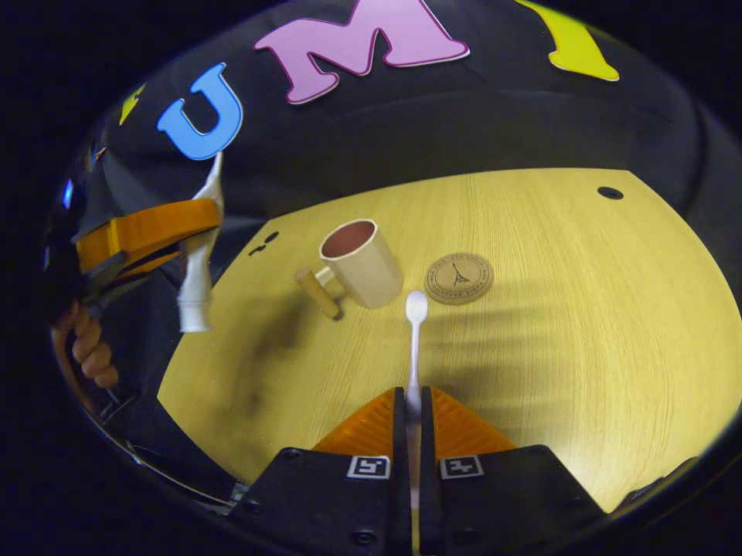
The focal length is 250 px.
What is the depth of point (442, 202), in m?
0.456
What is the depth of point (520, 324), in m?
0.237
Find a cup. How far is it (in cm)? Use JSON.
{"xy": [361, 262], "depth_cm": 26.5}
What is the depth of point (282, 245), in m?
0.560
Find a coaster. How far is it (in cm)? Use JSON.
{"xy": [457, 278], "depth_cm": 31.1}
